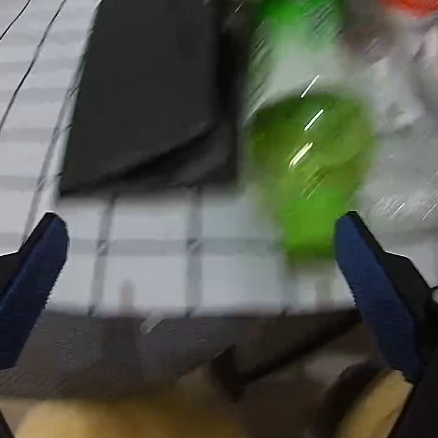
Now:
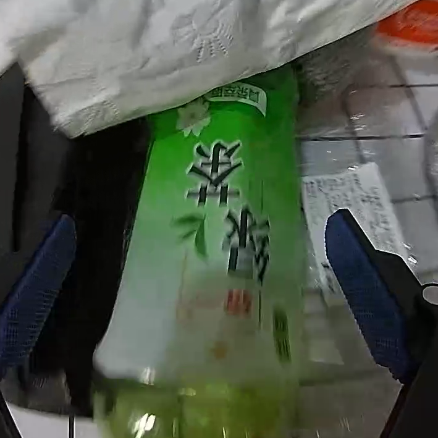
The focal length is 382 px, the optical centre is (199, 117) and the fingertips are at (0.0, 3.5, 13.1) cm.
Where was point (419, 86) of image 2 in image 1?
[407, 39]
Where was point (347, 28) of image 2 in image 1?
out of view
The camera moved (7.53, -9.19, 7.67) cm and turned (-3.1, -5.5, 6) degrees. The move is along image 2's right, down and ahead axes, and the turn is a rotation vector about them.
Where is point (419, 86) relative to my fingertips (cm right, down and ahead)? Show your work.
Match in image 1: (407, 39)
Lens distortion: too large to triangulate
Estimated depth: about 21.3 cm
Right of the camera: about 14.0 cm
Down from the camera: about -1.9 cm
From the fingertips = (right, down, depth) - fingertips = (14.0, -1.9, 21.3) - (0.0, 3.5, 13.1) = (14.0, -5.4, 8.2) cm
Between the fingers? no
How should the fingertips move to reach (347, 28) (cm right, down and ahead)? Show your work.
Match in image 1: out of view, so can't triangulate
Estimated depth: about 14.0 cm
Right of the camera: about 5.8 cm
Down from the camera: about -3.5 cm
From the fingertips = (right, down, depth) - fingertips = (5.8, -3.5, 14.0) - (0.0, 3.5, 13.1) = (5.8, -7.0, 0.9) cm
Between the fingers? no
